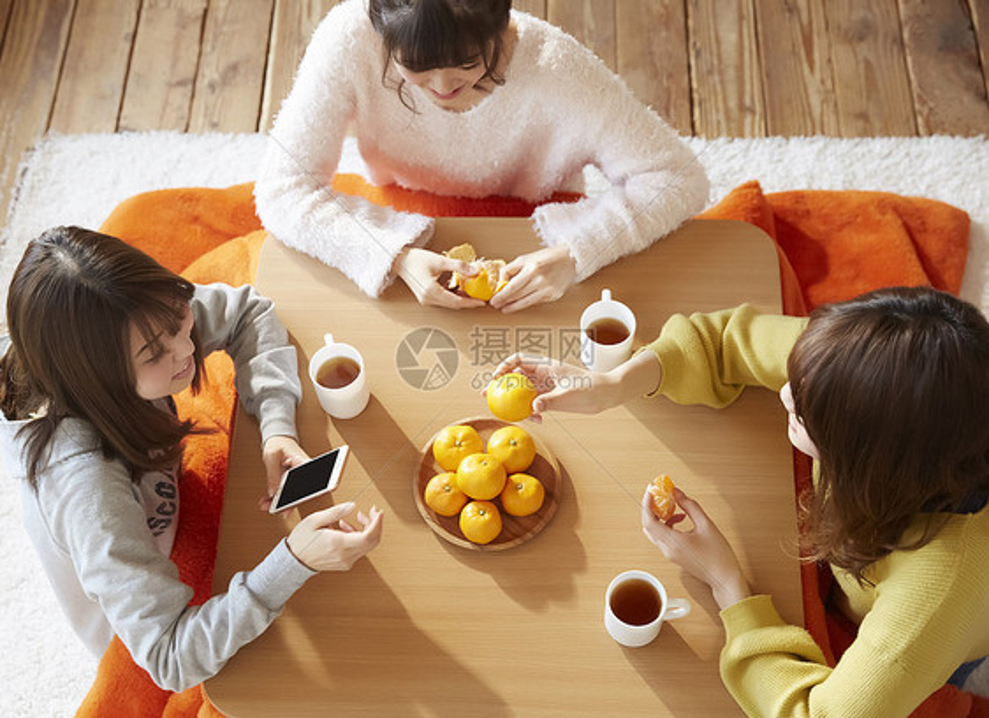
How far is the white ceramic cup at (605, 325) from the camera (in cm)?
131.2
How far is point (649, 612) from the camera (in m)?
1.115
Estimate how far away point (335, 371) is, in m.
1.290
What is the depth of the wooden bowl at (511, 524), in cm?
119.9
